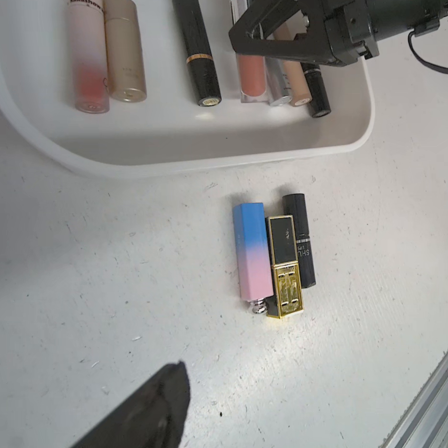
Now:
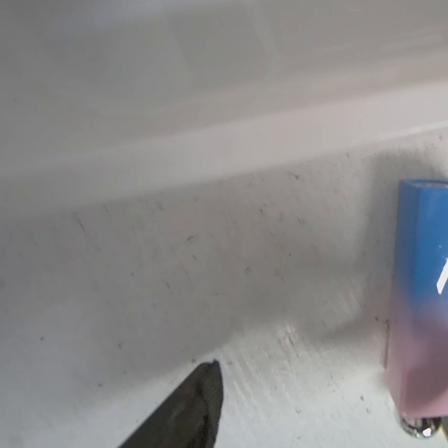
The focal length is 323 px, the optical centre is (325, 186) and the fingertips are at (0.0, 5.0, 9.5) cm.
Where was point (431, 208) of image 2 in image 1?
[246, 210]
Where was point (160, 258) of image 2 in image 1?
[112, 244]
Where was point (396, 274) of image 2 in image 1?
[236, 243]
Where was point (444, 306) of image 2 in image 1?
[259, 249]
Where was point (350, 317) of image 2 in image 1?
[213, 271]
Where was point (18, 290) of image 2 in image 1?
[18, 265]
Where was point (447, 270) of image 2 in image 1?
[257, 234]
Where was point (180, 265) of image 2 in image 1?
[124, 248]
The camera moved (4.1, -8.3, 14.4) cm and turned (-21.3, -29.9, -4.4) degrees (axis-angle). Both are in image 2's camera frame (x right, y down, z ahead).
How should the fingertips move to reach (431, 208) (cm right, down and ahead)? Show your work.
Match in image 1: (246, 210)
Lens distortion: small
Corrected for the turn = (246, 210) rotated by (21.3, 29.9, 4.4) degrees = (424, 84)
Shift in y = 84 - 208 = -124 px
Pixels from centre = 84 - 186 = -102 px
Depth = (focal length * move down - pixels from centre * move ahead) / shift = (323 * (-8.3) - (-102) * 14.4) / (-124) = (-2680.9 - (-1468.8)) / (-124) = -1212.1 / (-124) = 9.8 cm
Right of the camera = (x - centre x) * depth / focal length = (431 - 325) * 9.8 / 323 = 3.2 cm
Down from the camera = (y - centre y) * depth / focal length = (208 - 186) * 9.8 / 323 = 0.7 cm
From the fingertips = (right, down, depth) - fingertips = (3.2, 0.7, 9.8) - (0.0, 5.0, 9.5) = (3.2, -4.3, 0.3) cm
Between the fingers? no
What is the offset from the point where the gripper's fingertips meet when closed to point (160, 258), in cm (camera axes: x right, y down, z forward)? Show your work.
Match in image 1: (112, 244)
Lens distortion: small
Corrected for the turn = (112, 244) rotated by (21.3, 29.9, 4.4) degrees = (307, 112)
Shift in x = 307 - 160 = 147 px
Pixels from centre = 307 - 325 = -18 px
Depth = (focal length * move right - pixels from centre * move ahead) / shift = (323 * 4.1 - (-18) * 14.4) / 147 = (1324.3 - (-259.2)) / 147 = 1583.5 / 147 = 10.8 cm
Right of the camera ≈ -5.6 cm
Down from the camera ≈ 2.2 cm
From the fingertips = (right, down, depth) - fingertips = (-5.6, 2.2, 10.8) - (0.0, 5.0, 9.5) = (-5.6, -2.8, 1.3) cm
Between the fingers? no
